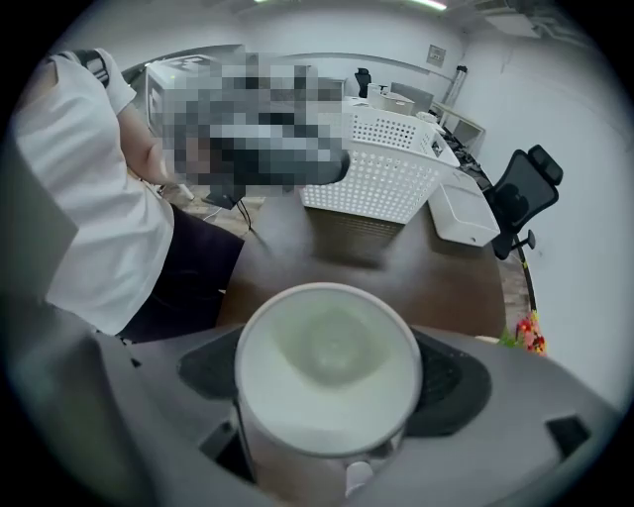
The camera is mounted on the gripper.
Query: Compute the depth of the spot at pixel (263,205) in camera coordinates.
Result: 41.6 cm
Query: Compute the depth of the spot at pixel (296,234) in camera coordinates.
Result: 37.2 cm
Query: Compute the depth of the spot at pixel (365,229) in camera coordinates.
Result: 37.6 cm
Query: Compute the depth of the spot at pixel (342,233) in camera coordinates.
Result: 37.1 cm
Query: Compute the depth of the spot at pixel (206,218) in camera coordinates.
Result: 138.7 cm
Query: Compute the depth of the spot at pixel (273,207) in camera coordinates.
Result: 41.1 cm
